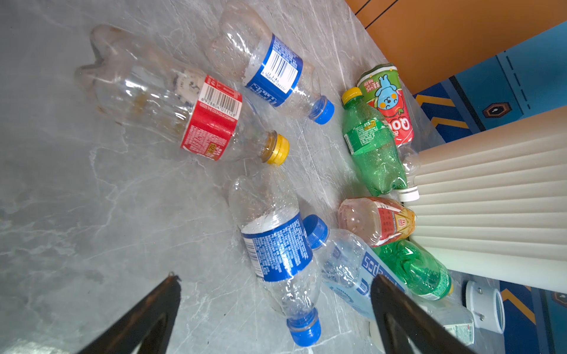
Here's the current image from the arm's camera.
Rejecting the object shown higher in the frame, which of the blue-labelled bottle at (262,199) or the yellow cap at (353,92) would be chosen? the blue-labelled bottle
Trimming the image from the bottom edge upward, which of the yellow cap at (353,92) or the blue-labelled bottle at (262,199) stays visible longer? the yellow cap
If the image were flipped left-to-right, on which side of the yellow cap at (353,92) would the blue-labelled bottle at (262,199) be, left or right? right
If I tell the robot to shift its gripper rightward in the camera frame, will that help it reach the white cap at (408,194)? yes
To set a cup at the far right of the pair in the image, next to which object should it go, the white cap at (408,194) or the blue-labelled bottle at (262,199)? the white cap
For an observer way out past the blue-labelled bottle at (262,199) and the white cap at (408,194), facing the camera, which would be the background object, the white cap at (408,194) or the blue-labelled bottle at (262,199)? the blue-labelled bottle
